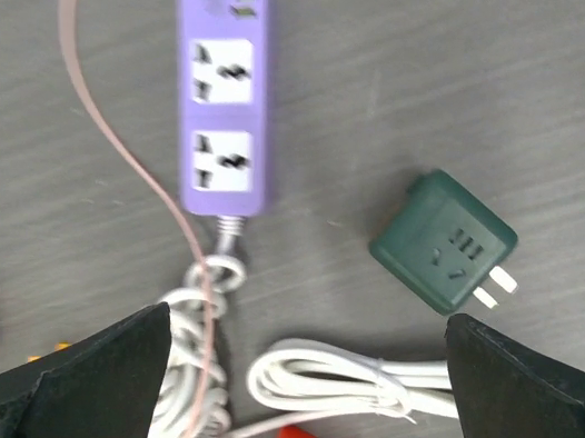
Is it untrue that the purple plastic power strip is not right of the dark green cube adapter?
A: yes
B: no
B
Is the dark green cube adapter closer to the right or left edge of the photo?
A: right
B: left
A
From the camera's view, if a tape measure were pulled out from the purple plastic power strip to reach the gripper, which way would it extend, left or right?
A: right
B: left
A
